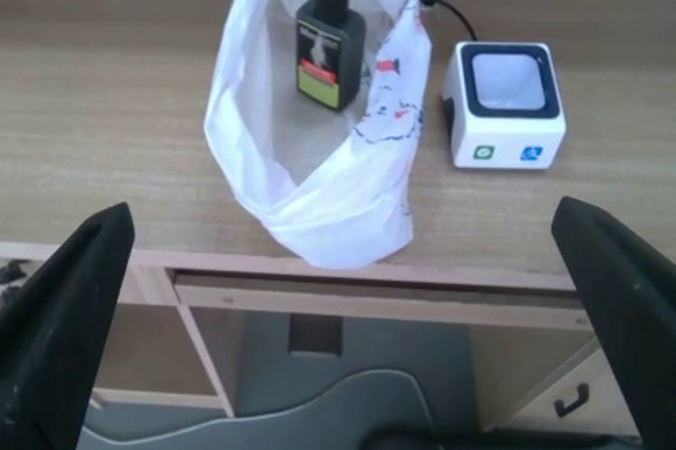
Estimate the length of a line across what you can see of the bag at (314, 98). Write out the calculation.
Real size ≈ 17.8 cm
Edge pixels: (211, 89), (422, 109)
Size in the image = sqrt((422 - 211)^2 + (109 - 89)^2) = 212 px
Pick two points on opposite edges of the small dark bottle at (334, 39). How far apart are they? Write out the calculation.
Real size ≈ 6.3 cm
Edge pixels: (298, 41), (363, 39)
Size in the image = sqrt((363 - 298)^2 + (41 - 39)^2) = 65 px
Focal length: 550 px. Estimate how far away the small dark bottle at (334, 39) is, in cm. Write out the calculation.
Depth = focal length * real size / size in the image = 550 * 6.3 / 65 = 53.3 cm
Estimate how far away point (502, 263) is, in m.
0.47
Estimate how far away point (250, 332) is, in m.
1.20
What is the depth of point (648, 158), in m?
0.54
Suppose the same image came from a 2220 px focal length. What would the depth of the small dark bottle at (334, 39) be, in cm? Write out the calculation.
Depth = focal length * real size / size in the image = 2220 * 6.3 / 65 = 215.2 cm
